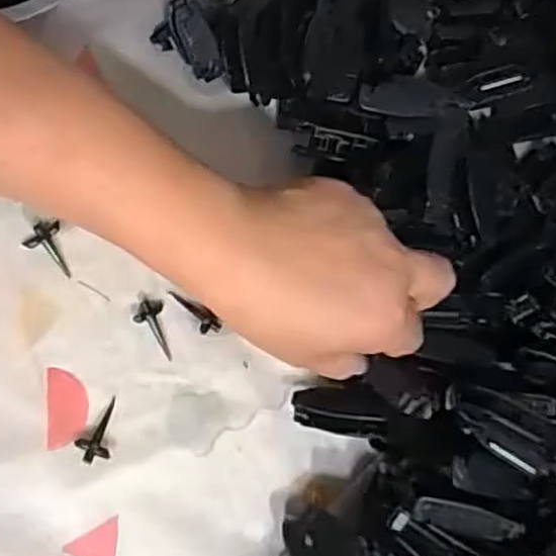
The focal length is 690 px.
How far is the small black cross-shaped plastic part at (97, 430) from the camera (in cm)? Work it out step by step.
Endpoints: (110, 398), (104, 460)
Physical size ≈ 3.1 cm
Size in pixels = sqrt((110 - 104)^2 + (460 - 398)^2) = 62 px
Distance = focal length * physical size / size in pixels = 690 * 3.1 / 62 = 34.5 cm
